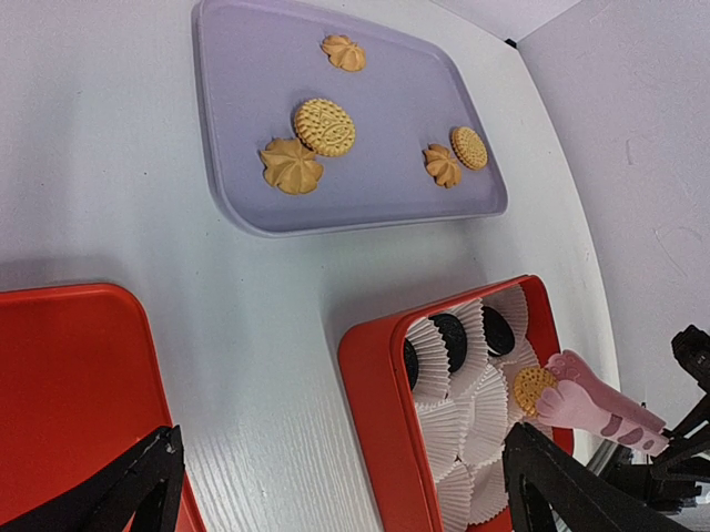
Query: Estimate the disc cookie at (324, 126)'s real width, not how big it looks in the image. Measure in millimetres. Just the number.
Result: 48
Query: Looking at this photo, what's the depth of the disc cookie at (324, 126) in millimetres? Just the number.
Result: 263
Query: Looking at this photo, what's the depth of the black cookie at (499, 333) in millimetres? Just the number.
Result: 297
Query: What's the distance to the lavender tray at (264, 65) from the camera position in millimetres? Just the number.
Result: 261
